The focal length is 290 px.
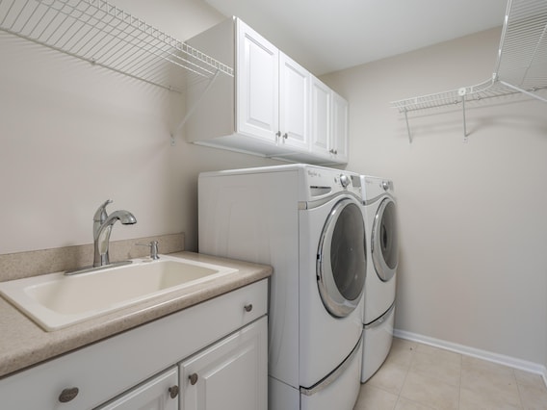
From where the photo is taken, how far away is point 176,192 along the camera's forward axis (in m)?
1.73

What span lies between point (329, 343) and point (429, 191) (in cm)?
164

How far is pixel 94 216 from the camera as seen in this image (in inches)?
50.4

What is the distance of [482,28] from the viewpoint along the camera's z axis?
211 centimetres

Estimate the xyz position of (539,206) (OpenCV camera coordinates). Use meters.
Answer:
(1.87, 0.01, 1.98)

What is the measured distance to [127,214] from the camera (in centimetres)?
122

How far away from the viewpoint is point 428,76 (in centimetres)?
238

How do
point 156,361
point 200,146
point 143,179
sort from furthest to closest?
1. point 200,146
2. point 143,179
3. point 156,361

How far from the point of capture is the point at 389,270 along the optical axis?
2.08 m

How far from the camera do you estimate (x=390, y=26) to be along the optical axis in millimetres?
2088

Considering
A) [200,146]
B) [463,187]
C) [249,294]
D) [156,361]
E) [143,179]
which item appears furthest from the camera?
[463,187]

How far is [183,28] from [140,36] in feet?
1.25

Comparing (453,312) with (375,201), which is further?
(453,312)

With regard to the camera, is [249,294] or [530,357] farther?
[530,357]

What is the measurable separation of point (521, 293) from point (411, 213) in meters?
0.92

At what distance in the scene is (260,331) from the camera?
129 centimetres

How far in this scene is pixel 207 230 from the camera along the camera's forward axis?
5.46 feet

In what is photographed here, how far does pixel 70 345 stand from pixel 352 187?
1433mm

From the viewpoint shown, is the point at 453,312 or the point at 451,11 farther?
the point at 453,312

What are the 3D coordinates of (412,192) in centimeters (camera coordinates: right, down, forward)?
(120, -11, 245)

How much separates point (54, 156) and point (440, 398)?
2.44 m

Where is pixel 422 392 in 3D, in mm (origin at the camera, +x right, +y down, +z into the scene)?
(941, 1183, 1792)

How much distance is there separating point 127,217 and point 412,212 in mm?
2210
